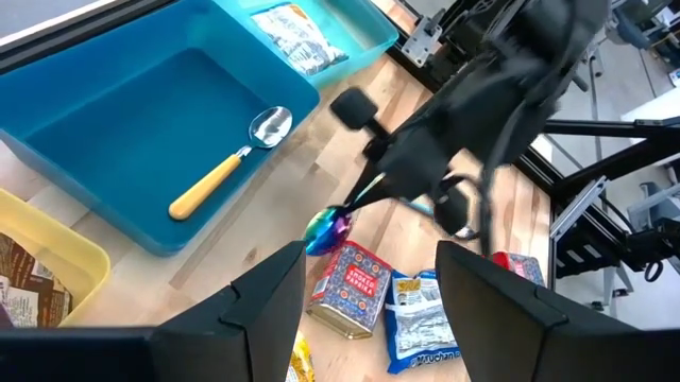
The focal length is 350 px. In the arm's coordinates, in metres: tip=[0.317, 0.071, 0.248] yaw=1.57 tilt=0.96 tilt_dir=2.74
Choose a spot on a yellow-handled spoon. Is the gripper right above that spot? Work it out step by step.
Yellow-handled spoon: pixel (230, 165)
Spot straight below the gripper: (218, 338)
Gap right in the image: about -0.019 m, ignoring height (the point only appears right of the landing spot because of the viewpoint)
Gap up in the image: about 0.176 m
Image right, in the arm's axes = (cos(yaw), sin(yaw)) = (cos(1.57), sin(1.57)) = (0.001, 1.000)
Image up, in the arm's axes = (-sin(yaw), cos(yaw)) = (-1.000, 0.001)
Move = gap right * image right + gap up * image up = -0.019 * (0.001, 1.000) + 0.176 * (-1.000, 0.001) = (-0.176, -0.019) m
Target = tip + move = (0.317, 0.071) + (-0.176, -0.019) = (0.141, 0.052) m
Length of the move = sqrt((-0.176)^2 + (-0.019)^2) = 0.177 m
Lined up (within 0.02 m)? 0.177 >= 0.02, so no
